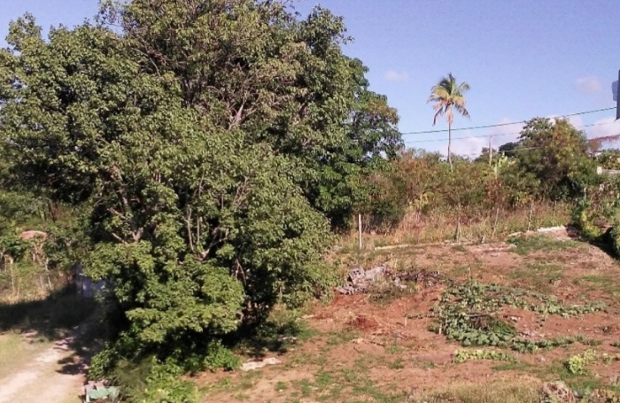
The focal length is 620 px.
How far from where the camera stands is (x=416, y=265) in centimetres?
1797

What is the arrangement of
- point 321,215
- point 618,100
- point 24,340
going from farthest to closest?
point 24,340 > point 321,215 > point 618,100

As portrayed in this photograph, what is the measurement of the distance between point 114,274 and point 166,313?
128cm

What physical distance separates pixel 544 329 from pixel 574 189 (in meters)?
12.9

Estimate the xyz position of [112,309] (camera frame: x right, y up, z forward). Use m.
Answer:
(-4.29, -2.34, 13.38)

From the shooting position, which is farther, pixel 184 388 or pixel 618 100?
pixel 184 388

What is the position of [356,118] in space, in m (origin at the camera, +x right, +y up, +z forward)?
(1.42, 2.54, 18.86)

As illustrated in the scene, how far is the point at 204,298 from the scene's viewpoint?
9.92 metres

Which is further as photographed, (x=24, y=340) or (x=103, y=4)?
(x=24, y=340)

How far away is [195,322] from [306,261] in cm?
203

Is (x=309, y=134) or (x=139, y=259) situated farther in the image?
(x=309, y=134)

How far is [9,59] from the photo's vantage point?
11.2 m

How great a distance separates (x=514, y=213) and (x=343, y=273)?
9.09 metres

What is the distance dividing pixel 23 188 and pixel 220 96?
16.2 feet

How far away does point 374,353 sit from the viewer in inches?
461

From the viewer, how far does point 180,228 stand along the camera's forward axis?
33.0 ft

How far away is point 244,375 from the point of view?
10906 millimetres

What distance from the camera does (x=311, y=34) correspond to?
42.4 ft

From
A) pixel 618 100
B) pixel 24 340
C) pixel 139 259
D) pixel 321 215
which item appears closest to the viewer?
pixel 618 100

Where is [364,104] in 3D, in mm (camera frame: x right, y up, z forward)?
(1661, 2970, 18828)

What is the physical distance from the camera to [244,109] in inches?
496

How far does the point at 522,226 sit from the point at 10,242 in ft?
59.8

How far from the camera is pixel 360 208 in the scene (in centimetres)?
2109
